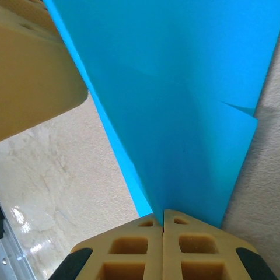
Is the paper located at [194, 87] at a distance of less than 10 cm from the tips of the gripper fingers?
Yes
